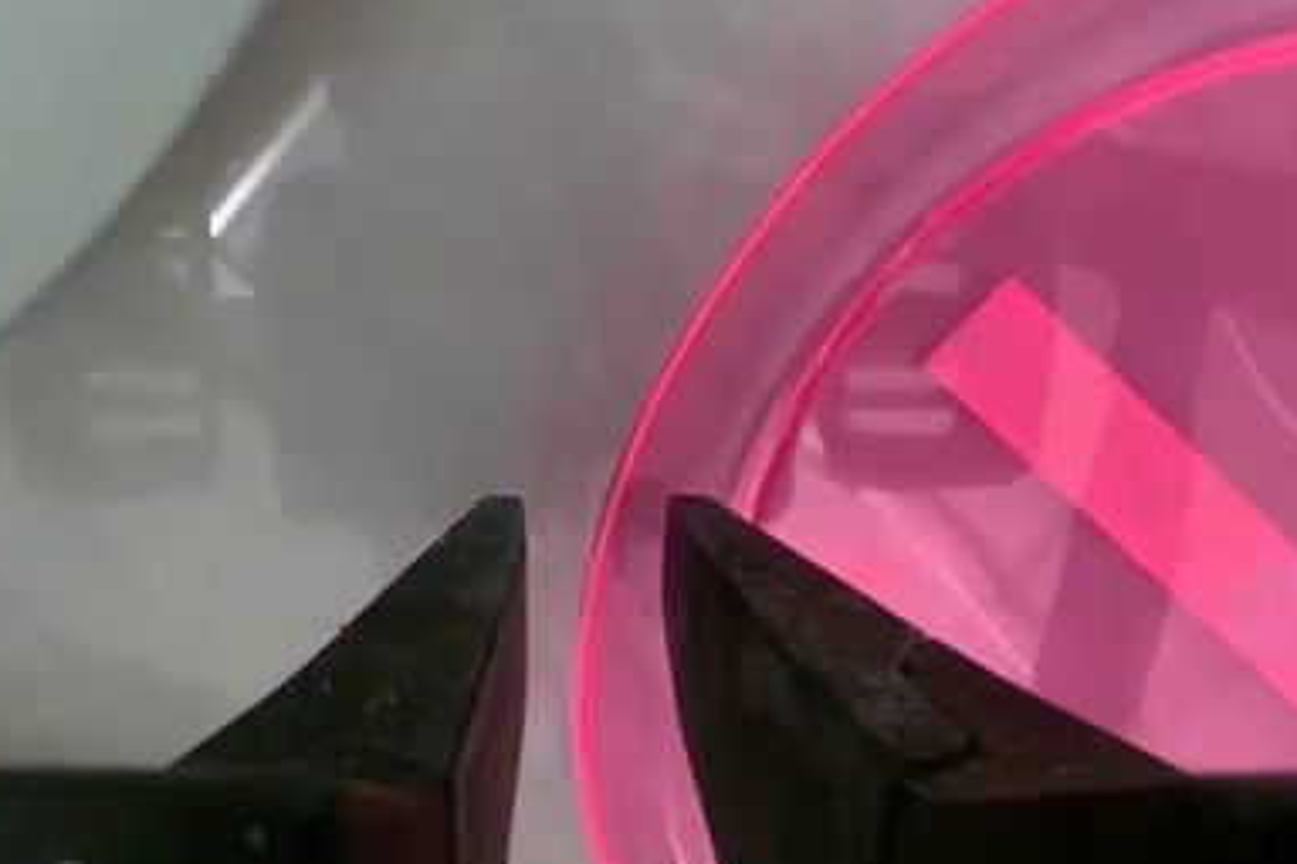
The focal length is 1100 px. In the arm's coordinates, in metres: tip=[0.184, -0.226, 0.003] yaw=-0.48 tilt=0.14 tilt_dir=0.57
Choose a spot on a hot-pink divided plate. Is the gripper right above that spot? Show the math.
Hot-pink divided plate: at (1125, 371)
Spot straight below the gripper: (591, 518)
Offset right in the image ≈ 0.061 m
Offset up in the image ≈ 0.015 m
Image right, in the arm's axes = (cos(yaw), sin(yaw)) = (cos(-0.48), sin(-0.48)) = (0.887, -0.462)
Image up, in the arm's axes = (-sin(yaw), cos(yaw)) = (0.462, 0.887)
Move = offset right × image right + offset up × image up = 0.061 × (0.887, -0.462) + 0.015 × (0.462, 0.887) = (0.061, -0.015) m
New position = tip + move = (0.184, -0.226) + (0.061, -0.015) = (0.245, -0.241) m
Distance to move = √(0.061² + (-0.015)²) = 0.063 m
Lined up (within 0.02 m)? 0.063 ≥ 0.02, so no
